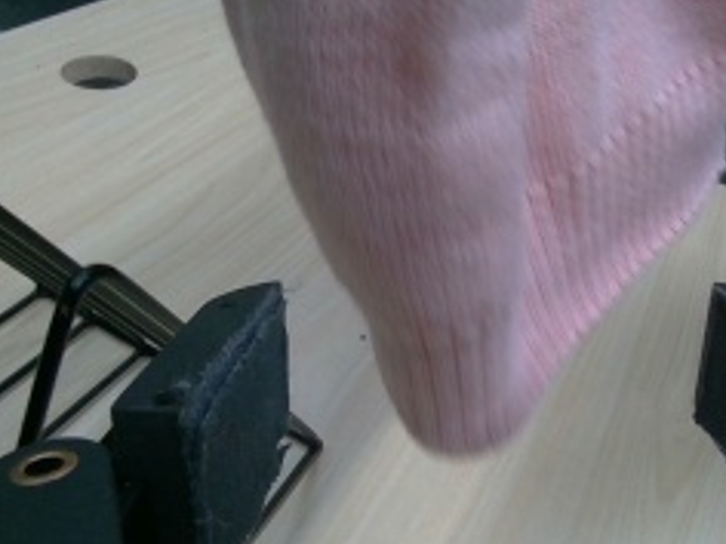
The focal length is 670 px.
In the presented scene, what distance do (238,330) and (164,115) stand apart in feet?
1.382

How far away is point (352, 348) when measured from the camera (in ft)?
1.120

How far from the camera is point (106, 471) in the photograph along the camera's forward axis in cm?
6.7

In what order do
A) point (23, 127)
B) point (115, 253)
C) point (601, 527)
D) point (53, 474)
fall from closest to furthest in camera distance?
point (53, 474), point (601, 527), point (115, 253), point (23, 127)

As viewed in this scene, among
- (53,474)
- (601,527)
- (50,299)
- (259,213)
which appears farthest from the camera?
(259,213)

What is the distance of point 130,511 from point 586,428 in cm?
29.2

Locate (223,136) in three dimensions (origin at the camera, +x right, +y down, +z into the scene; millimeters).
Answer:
(-92, -91, 464)

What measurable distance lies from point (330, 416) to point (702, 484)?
183 mm

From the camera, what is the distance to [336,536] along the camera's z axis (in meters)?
0.270

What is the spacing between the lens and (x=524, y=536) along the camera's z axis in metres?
0.277

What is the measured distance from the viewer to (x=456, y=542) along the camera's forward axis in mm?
273

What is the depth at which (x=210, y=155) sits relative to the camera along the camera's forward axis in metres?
0.446

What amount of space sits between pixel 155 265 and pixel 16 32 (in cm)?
28.1

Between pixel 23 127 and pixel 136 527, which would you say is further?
pixel 23 127

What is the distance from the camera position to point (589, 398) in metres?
0.336

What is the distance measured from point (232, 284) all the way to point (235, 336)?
28.4 centimetres

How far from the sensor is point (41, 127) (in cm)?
44.7

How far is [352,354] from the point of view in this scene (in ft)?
1.110

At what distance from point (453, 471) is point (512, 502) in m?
0.029

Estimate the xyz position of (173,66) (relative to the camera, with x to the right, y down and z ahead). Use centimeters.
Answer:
(-14.0, -15.5, 52.4)

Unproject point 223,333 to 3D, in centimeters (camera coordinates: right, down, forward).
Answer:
(-1.7, 0.8, 8.5)

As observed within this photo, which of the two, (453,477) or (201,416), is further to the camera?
(453,477)

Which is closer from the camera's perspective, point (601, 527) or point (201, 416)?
point (201, 416)
